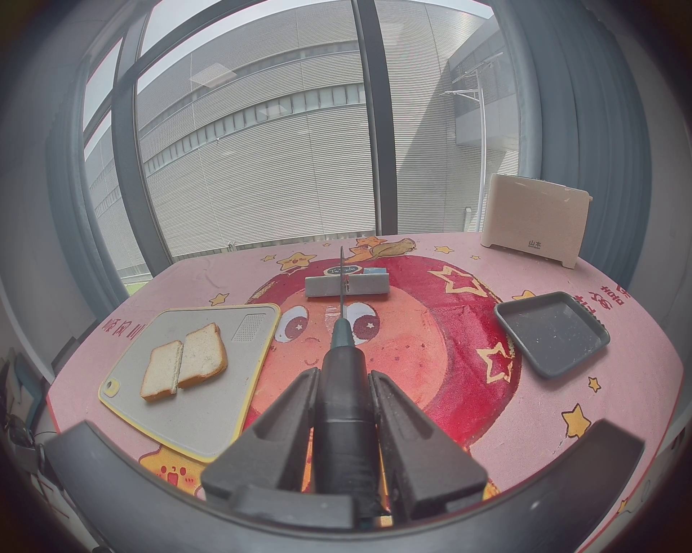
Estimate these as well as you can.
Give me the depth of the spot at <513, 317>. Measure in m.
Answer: 0.175
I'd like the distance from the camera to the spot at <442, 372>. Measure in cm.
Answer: 14.4
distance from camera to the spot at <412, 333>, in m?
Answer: 0.189
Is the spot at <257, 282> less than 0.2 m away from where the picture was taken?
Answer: no
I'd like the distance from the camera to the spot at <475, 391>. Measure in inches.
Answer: 4.8
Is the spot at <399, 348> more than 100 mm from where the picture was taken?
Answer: yes
